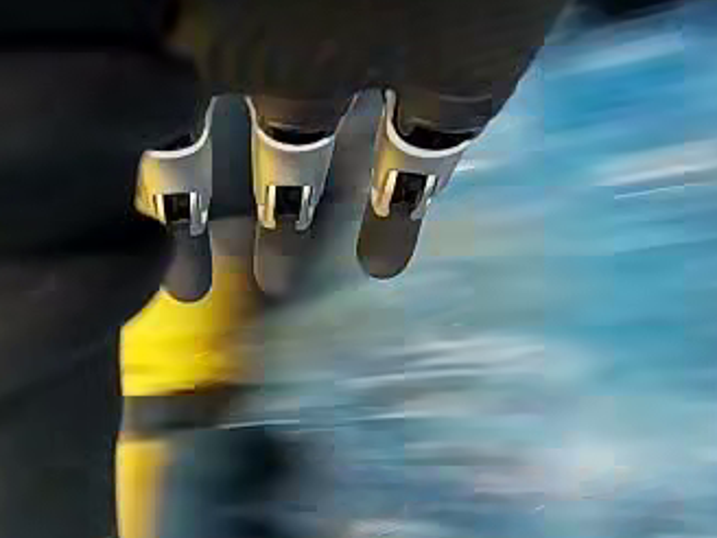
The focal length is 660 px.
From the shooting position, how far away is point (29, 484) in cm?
5.5

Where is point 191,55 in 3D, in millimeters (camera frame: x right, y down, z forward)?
(-17, -22, 67)

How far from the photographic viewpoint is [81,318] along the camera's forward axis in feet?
0.180

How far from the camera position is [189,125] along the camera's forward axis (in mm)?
64

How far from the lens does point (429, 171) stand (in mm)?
143

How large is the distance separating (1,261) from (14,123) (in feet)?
0.036

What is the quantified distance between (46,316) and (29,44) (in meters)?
0.021

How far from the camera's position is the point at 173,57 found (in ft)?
0.194

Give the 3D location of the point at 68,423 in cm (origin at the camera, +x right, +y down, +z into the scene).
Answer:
(-2.7, 1.5, 5.8)

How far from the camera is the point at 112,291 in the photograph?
2.25 inches

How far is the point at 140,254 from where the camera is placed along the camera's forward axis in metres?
0.060

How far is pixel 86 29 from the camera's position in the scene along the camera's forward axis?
4.8cm

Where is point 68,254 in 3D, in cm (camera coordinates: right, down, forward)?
(-2.4, -0.1, 5.2)

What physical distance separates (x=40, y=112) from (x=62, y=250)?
12mm

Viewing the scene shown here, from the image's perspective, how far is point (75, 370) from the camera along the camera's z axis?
0.057 meters
